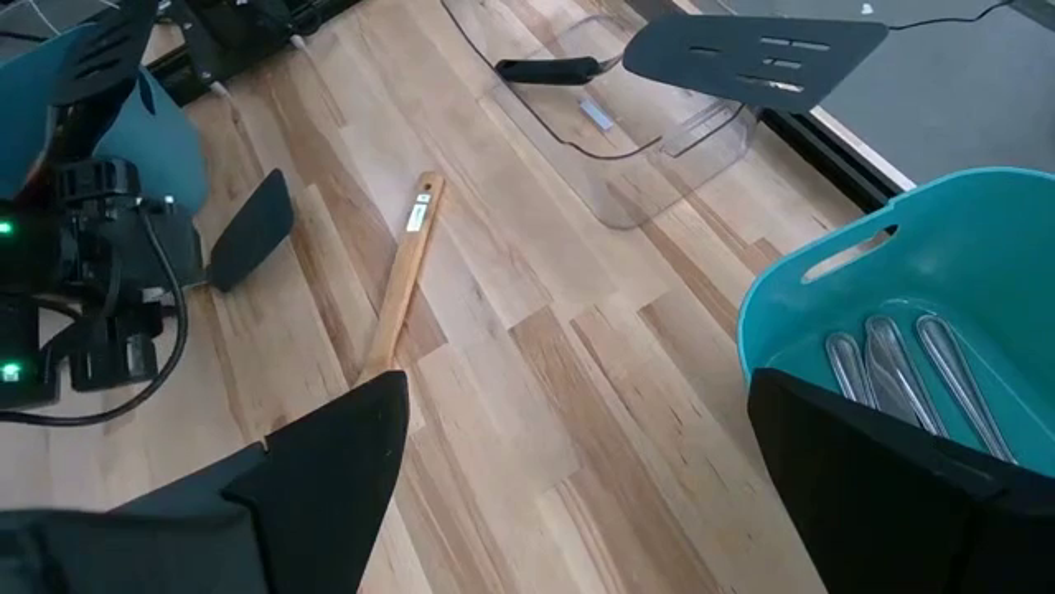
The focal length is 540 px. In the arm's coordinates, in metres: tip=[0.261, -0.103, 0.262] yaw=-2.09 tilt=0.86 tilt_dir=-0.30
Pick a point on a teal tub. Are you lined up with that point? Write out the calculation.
Teal tub: pixel (961, 264)
Where the gripper would land, going straight down: (657, 510)
Offset right in the image ≈ 0.197 m
Offset up in the image ≈ 0.131 m
Image right, in the arm's axes = (cos(yaw), sin(yaw)) = (cos(-2.09), sin(-2.09)) = (-0.496, -0.868)
Image up, in the arm's axes = (-sin(yaw), cos(yaw)) = (0.868, -0.496)
Move = offset right · image right + offset up · image up = 0.197 · (-0.496, -0.868) + 0.131 · (0.868, -0.496) = (0.016, -0.236) m
Goal = tip + move = (0.261, -0.103) + (0.016, -0.236) = (0.277, -0.339) m
Length of the move = √(0.016² + (-0.236)²) = 0.237 m
Lined up (within 0.02 m)? 0.237 ≥ 0.02, so no
